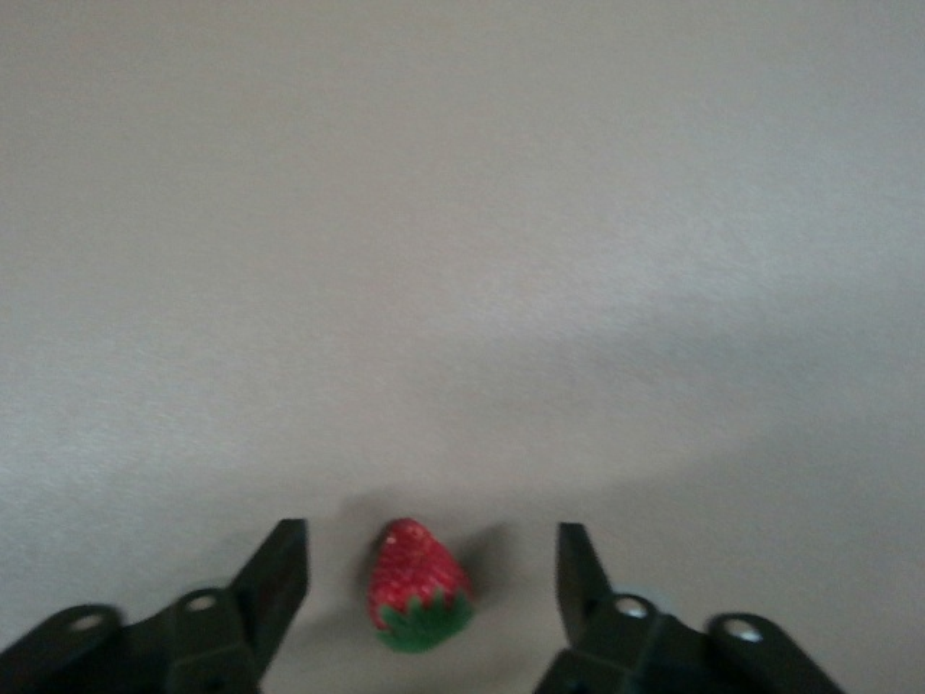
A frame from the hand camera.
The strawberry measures three centimetres across.
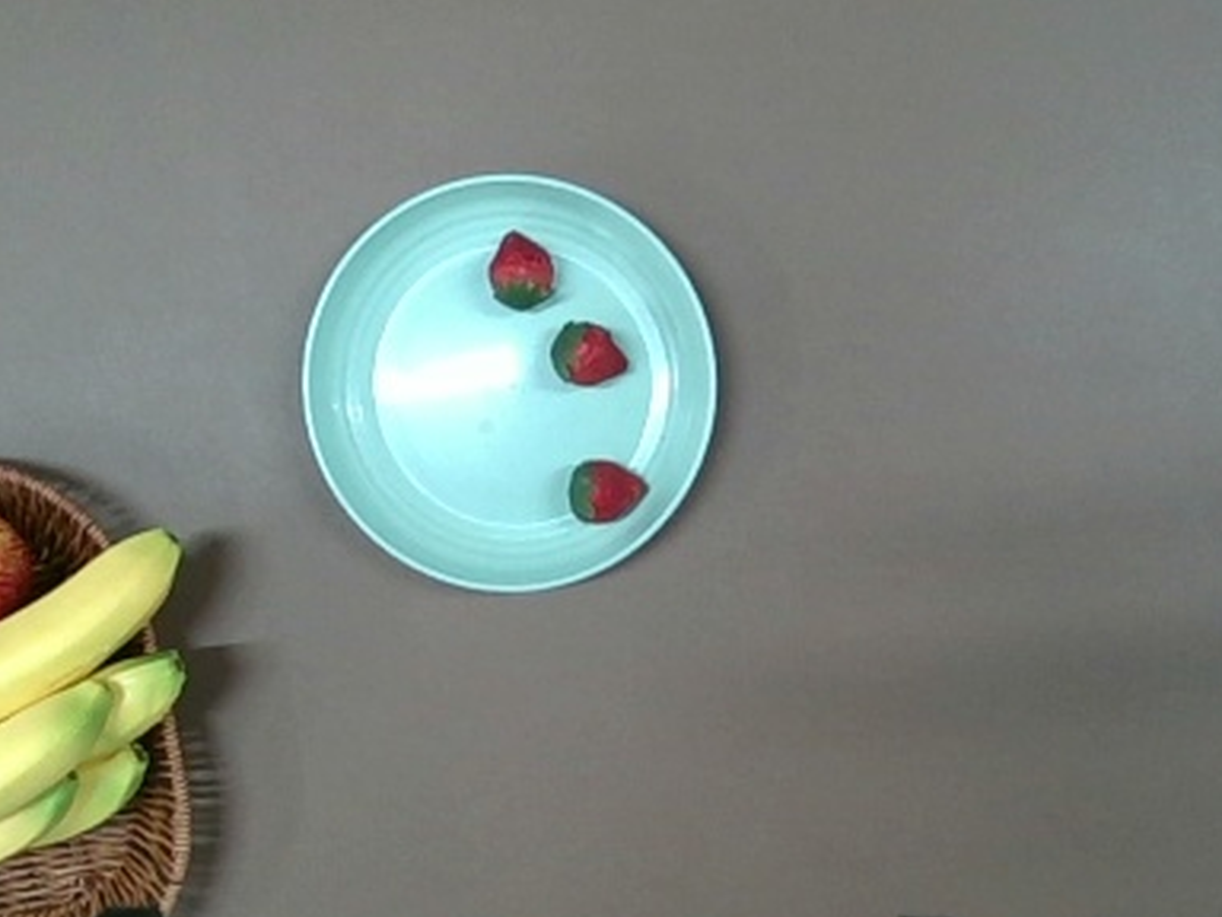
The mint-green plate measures twenty centimetres across.
